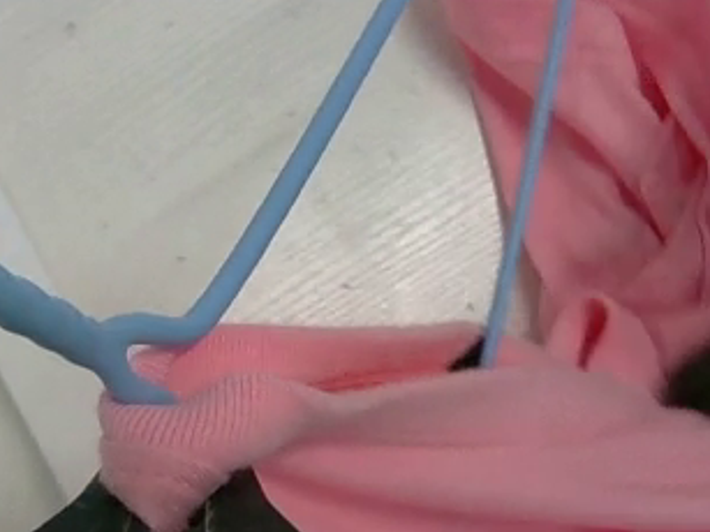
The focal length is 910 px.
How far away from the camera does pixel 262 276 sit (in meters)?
0.306

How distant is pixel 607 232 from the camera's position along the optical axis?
325 mm

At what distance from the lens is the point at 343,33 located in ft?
1.083

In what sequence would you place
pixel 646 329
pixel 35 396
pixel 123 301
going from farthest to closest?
pixel 646 329
pixel 123 301
pixel 35 396

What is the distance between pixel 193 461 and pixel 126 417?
0.011 meters

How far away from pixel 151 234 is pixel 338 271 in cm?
6.5

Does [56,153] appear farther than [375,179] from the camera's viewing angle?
No

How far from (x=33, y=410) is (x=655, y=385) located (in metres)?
0.198

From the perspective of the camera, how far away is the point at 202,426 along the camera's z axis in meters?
0.109

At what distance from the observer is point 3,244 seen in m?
0.271

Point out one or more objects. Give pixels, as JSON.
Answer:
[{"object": "hanger", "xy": [345, 86]}]

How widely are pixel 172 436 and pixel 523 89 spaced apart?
0.809ft

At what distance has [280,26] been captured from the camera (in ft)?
1.069

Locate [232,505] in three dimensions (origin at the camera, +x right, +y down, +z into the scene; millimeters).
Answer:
(-14, 28, 103)

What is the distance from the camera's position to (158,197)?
304 mm

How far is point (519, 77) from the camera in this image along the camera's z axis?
12.84 inches

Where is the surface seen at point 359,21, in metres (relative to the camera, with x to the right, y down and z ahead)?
(0.000, -0.086, 0.332)

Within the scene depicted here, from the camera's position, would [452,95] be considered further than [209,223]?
Yes
